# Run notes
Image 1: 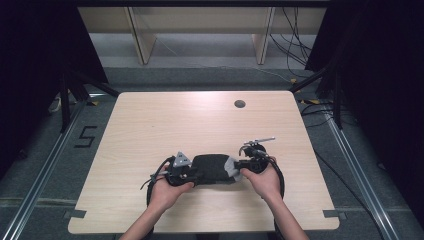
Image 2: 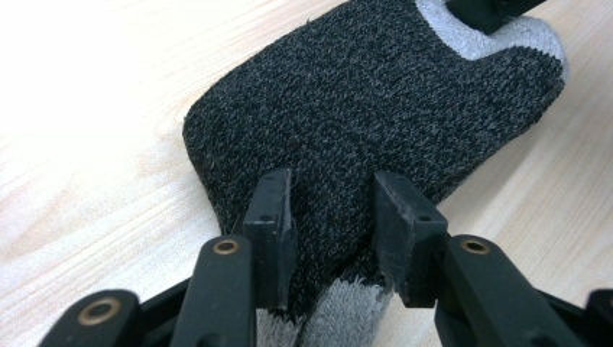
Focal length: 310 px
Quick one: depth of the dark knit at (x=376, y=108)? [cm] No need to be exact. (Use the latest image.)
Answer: About 11 cm.
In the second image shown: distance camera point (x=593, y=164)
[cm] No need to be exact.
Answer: About 17 cm.
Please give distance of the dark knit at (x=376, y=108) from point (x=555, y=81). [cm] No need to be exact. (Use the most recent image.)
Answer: About 7 cm.
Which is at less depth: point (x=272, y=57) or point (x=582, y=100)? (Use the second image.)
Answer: Point (x=272, y=57).
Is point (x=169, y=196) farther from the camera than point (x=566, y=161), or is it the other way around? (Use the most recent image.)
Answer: Point (x=566, y=161).
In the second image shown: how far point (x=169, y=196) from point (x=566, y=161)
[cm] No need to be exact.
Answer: About 21 cm.
